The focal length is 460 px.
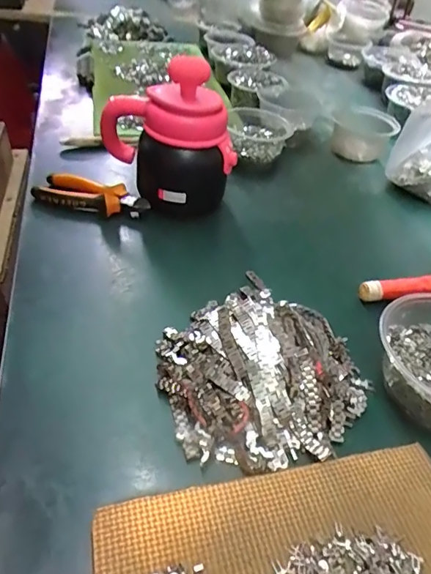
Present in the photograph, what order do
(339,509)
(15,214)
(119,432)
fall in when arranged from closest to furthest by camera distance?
(339,509), (119,432), (15,214)

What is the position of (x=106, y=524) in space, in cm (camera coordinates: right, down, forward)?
(-7.3, 15.9, 30.8)

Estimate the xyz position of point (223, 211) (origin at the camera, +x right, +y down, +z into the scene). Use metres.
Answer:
(0.010, -0.101, 0.617)

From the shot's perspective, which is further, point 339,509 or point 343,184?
point 343,184

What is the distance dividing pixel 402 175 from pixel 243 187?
0.786 ft

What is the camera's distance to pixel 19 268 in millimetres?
493

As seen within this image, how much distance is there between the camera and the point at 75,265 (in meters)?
0.502

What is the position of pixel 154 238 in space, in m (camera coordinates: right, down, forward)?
(-0.076, -0.060, 0.573)

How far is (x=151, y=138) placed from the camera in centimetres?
53.9

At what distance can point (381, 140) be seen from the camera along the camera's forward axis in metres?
0.745

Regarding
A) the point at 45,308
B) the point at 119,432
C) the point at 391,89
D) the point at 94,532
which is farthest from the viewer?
the point at 391,89

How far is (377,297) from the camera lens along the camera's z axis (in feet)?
1.677

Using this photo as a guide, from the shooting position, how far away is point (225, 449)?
14.39 inches

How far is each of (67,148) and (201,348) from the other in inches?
17.42

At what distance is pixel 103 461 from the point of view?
0.354m

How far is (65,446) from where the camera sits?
356 millimetres

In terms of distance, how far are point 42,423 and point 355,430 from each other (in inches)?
10.17

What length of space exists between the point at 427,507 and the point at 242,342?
7.31 inches

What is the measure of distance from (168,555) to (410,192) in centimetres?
62.2

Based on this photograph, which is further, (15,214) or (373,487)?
(15,214)

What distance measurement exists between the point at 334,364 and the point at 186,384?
0.137 meters

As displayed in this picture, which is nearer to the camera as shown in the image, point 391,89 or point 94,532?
point 94,532

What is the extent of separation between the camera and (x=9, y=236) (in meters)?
0.560
